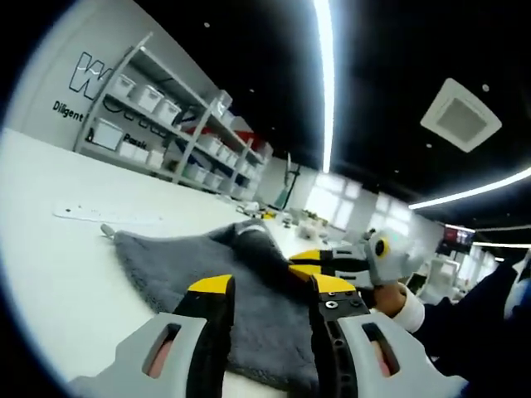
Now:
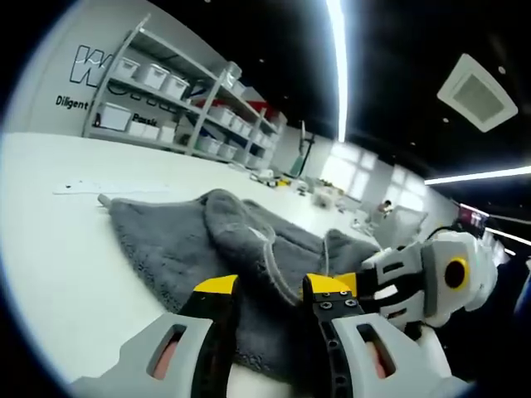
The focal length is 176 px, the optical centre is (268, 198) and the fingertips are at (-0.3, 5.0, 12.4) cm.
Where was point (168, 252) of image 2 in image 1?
[176, 287]
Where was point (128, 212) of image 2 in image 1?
[133, 246]
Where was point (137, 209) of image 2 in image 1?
[141, 243]
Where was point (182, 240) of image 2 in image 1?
[187, 275]
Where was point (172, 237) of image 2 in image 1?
[178, 272]
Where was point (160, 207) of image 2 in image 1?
[162, 242]
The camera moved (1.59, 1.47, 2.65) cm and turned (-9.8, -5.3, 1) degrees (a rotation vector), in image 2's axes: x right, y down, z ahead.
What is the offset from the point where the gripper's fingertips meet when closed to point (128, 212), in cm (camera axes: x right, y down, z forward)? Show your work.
Match in image 1: (133, 246)
Lens distortion: too large to triangulate
Depth ≈ 15.9 cm
Right of the camera ≈ -16.7 cm
Down from the camera ≈ 1.7 cm
Offset = (right, down, depth) − fingertips = (-16.7, 1.7, 15.9) − (-0.3, 5.0, 12.4) = (-16.4, -3.3, 3.5) cm
Between the fingers? no
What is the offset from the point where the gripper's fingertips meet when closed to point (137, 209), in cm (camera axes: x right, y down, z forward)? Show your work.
Match in image 1: (141, 243)
Lens distortion: significant, but it mostly cancels in the depth
Without the rotation = (141, 243) rotated by (9.8, 5.3, -1) degrees = (168, 212)
Parallax in x = 168 − 137 = 31 px
Pixels from centre = 168 − 268 = -100 px
Depth = (focal length × move right − pixels from centre × move ahead) / parallax = (176 × 1.59 − (-100) × 2.65) / 31 = (279.84 − (-265)) / 31 = 544.84 / 31 = 17.6 cm
Right of the camera ≈ -16.5 cm
Down from the camera ≈ 1.4 cm
Offset = (right, down, depth) − fingertips = (-16.5, 1.4, 17.6) − (-0.3, 5.0, 12.4) = (-16.2, -3.6, 5.2) cm
Between the fingers? no
